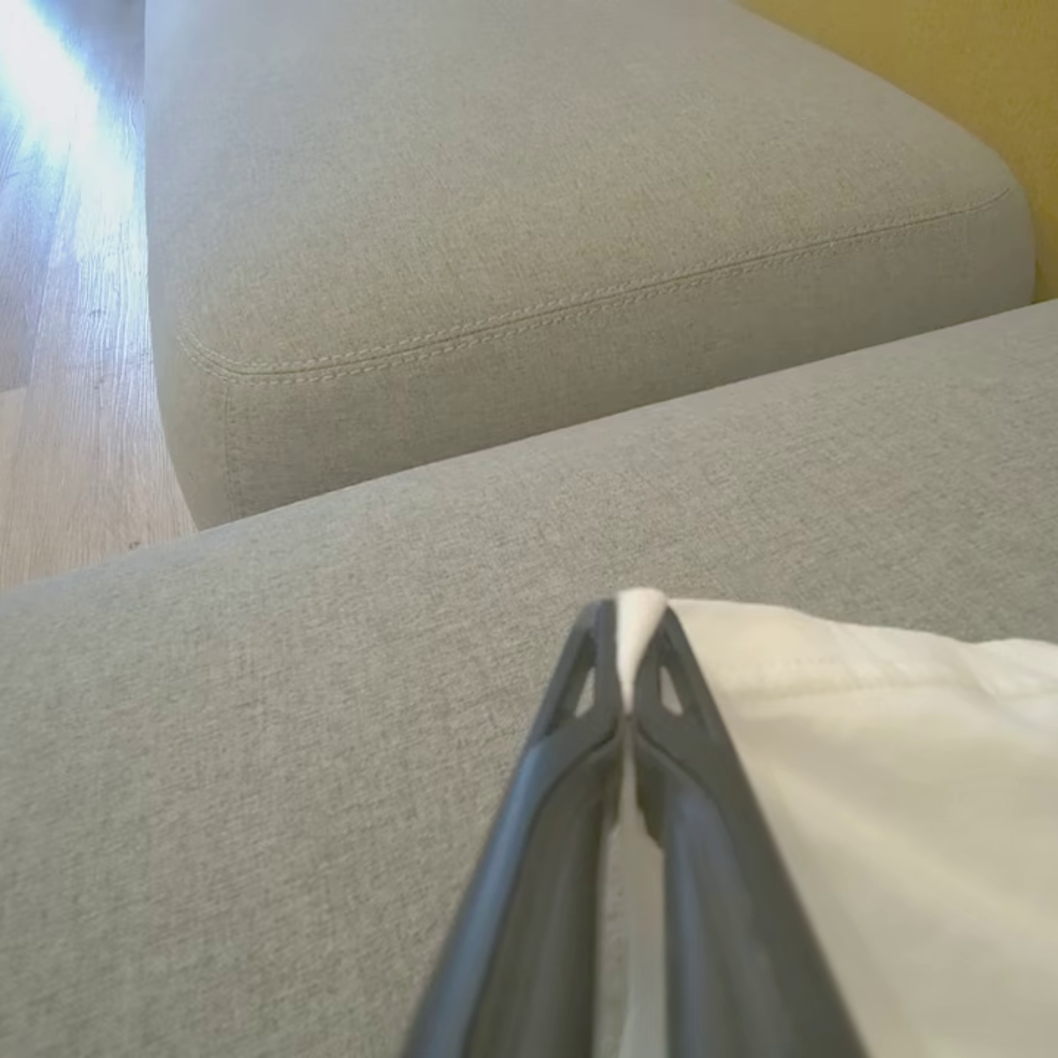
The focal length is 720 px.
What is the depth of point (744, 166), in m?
0.42
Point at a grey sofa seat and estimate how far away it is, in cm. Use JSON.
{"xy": [528, 215], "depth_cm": 38.2}
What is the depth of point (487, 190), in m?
0.39
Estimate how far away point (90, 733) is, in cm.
17.6
